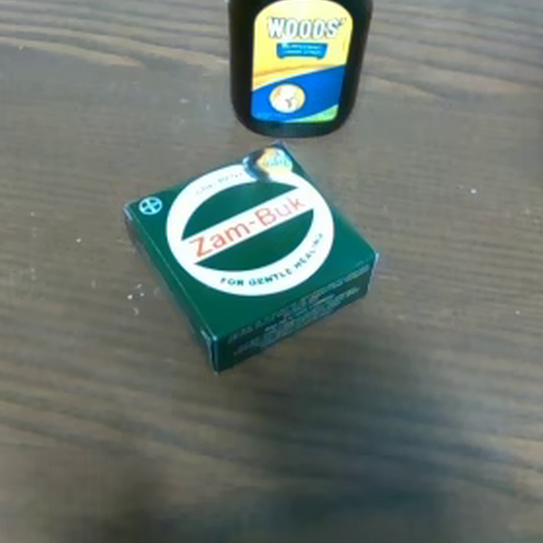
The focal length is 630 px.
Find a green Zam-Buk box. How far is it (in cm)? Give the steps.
Pixel: (261, 257)
Endpoints: (170, 290), (330, 204)
Apparent size = sqrt((330 - 170)^2 + (290 - 204)^2) = 182 px
Physical size ≈ 6.3 cm
Depth = focal length * physical size / apparent size = 630 * 6.3 / 182 = 21.8 cm
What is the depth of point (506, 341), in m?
0.224
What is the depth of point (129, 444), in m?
0.201
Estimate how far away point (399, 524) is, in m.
0.191
